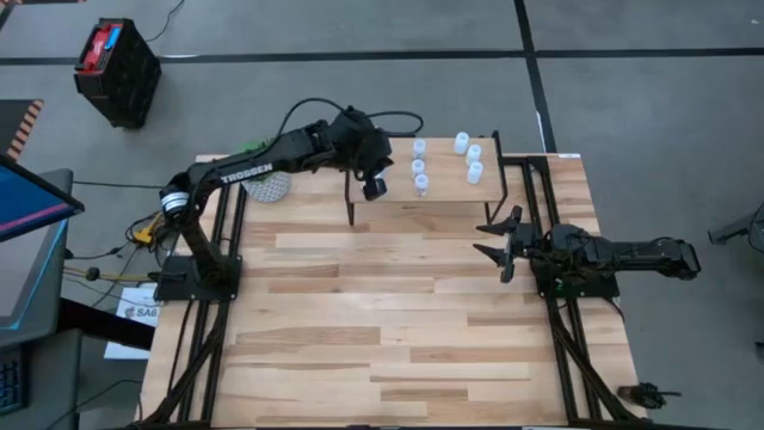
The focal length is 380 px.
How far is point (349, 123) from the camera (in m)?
0.70
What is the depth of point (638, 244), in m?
0.85
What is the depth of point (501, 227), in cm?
90.6
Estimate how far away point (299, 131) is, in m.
0.72
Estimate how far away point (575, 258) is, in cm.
82.9
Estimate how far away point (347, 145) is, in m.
0.73
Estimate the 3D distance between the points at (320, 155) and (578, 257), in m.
0.58
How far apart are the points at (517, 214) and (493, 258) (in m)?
0.12
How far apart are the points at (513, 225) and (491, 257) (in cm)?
9.3
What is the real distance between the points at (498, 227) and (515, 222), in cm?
4.0
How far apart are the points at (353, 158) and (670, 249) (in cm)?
72.2
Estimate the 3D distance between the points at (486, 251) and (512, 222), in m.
0.09
